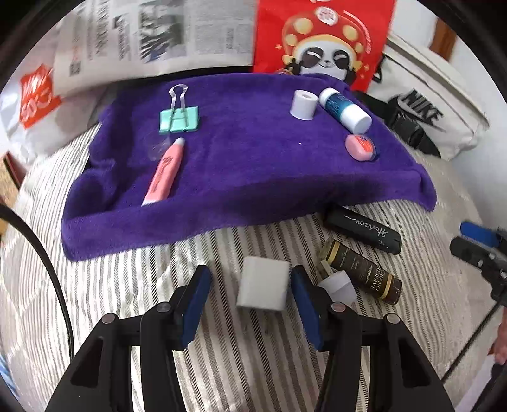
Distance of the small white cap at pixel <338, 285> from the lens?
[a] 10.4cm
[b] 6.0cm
a
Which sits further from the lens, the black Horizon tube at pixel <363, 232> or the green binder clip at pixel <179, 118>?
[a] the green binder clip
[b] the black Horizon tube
a
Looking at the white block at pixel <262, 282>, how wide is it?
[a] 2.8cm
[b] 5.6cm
a
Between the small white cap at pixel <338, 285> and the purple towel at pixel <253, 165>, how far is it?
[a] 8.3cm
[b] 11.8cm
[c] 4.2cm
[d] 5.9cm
b
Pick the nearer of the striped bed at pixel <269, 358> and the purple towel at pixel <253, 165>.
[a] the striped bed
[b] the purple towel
a
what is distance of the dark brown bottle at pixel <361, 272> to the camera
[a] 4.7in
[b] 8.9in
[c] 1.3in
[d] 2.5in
a
